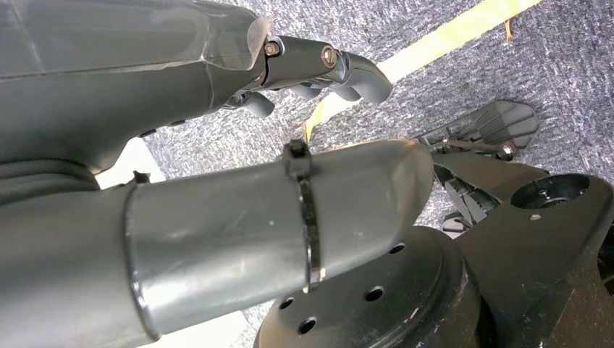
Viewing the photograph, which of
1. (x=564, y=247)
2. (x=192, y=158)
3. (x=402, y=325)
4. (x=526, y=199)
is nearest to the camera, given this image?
(x=402, y=325)

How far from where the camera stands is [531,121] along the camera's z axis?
52.3 centimetres

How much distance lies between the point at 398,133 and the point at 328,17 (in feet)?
0.904

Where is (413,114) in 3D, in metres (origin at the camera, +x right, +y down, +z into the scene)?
(0.213, -0.113, 0.624)

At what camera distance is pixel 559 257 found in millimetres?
169

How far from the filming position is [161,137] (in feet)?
3.414

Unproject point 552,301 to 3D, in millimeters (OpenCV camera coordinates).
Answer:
(116, 62, 147)

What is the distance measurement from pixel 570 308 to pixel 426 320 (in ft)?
0.275

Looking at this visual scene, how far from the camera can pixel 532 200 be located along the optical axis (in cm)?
25.0

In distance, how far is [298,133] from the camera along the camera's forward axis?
77.6cm

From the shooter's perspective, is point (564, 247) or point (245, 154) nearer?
point (564, 247)

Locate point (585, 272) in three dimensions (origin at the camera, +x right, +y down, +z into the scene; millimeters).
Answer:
(143, 52, 159)

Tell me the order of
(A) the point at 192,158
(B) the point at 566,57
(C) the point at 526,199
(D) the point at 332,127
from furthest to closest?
1. (A) the point at 192,158
2. (D) the point at 332,127
3. (B) the point at 566,57
4. (C) the point at 526,199

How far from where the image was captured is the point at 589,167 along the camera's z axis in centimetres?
52.4

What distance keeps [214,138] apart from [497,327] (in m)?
0.876

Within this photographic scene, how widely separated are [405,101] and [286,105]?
284mm

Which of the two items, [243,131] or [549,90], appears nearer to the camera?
[549,90]

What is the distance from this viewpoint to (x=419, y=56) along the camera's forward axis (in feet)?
1.898

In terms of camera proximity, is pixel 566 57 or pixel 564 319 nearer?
pixel 564 319

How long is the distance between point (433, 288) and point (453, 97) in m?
0.531

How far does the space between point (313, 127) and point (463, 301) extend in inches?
25.41

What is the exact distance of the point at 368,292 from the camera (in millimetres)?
142

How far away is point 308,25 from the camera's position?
65.5cm
